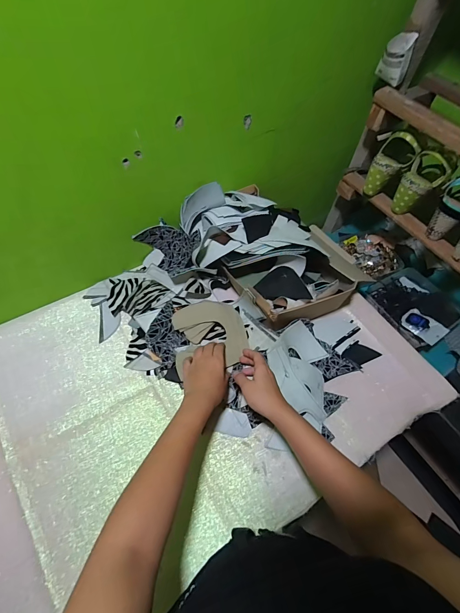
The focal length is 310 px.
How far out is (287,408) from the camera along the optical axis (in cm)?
45.6

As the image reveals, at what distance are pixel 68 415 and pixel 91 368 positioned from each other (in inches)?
3.62

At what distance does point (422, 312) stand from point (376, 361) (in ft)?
0.898

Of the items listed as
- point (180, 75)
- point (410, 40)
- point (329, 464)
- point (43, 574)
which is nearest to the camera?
point (329, 464)

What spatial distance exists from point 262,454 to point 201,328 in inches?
10.21

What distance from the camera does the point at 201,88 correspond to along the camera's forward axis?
56.9cm

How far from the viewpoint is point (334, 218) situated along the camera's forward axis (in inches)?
40.15

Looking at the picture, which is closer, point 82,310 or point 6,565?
point 6,565

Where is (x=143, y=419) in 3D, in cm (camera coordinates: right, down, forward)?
(-16.1, 20.9, 57.5)

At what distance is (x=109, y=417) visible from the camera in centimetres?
56.9

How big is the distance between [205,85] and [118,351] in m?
0.532

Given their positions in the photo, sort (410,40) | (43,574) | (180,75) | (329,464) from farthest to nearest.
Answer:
(410,40) → (180,75) → (43,574) → (329,464)

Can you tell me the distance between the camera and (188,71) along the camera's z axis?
0.548 m

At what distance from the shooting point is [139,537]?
298 millimetres

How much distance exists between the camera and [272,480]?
53.4 centimetres

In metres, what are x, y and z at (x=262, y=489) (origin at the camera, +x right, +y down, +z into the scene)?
(0.055, 0.312, 0.527)

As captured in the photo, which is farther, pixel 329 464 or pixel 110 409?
pixel 110 409

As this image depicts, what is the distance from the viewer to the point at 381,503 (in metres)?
0.372

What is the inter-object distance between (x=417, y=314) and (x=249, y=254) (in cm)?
51.6

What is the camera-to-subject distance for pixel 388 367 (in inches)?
25.71

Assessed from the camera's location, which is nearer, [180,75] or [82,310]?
[180,75]

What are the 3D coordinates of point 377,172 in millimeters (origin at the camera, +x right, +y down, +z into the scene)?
(343, -313, 723)

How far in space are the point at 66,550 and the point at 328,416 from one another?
1.573 feet
